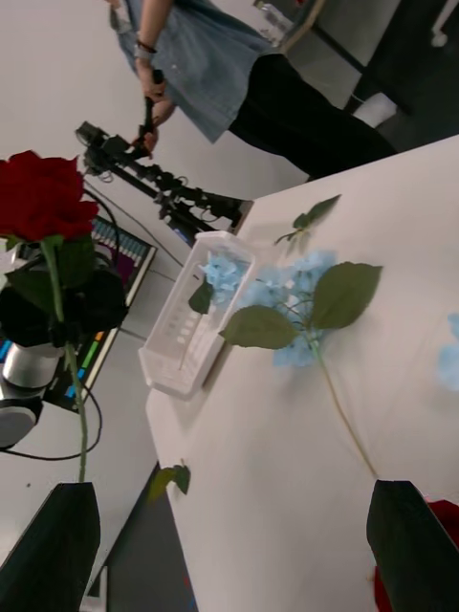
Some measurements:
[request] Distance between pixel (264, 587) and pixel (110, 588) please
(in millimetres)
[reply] My estimate is 2899 millimetres.
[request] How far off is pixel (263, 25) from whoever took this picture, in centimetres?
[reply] Approximately 202.7 centimetres.
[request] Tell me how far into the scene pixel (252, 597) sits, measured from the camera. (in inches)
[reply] Looks like 17.3 inches.
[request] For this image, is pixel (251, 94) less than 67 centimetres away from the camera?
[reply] no
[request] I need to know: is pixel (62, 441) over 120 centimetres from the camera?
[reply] yes
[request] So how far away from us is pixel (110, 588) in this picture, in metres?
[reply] 2.636 metres.
